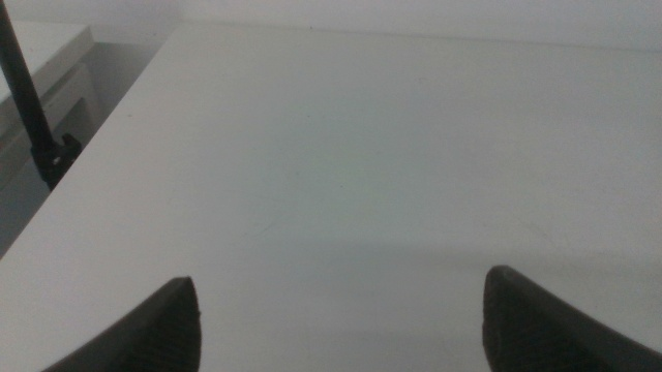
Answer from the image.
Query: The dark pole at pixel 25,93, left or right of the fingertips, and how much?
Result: 26 cm left
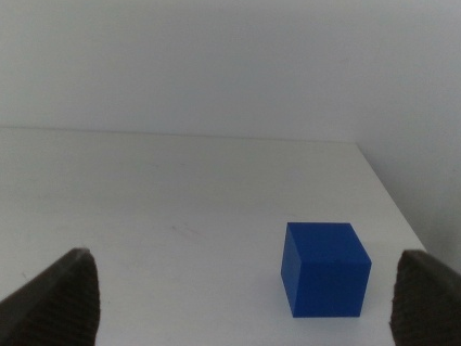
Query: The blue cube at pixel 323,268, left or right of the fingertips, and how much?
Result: 6 cm right
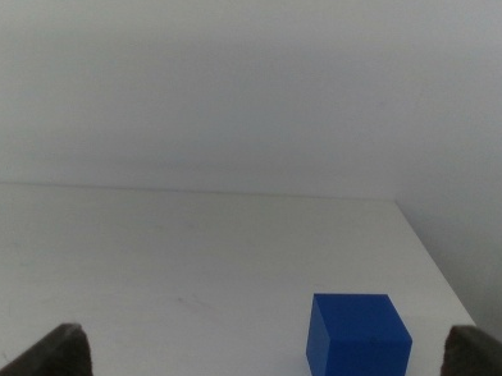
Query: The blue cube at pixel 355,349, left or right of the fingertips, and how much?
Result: 6 cm right
